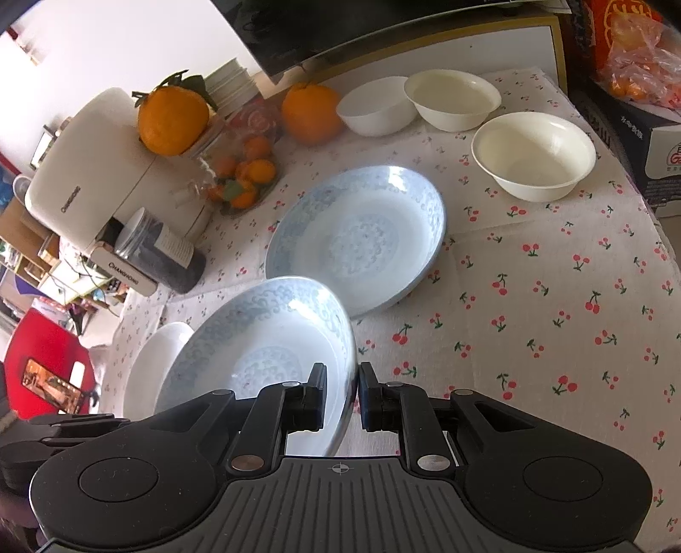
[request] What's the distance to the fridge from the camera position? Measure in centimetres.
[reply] This image doesn't seem to have a fridge in it.
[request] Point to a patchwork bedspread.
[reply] I don't see any patchwork bedspread in this image.
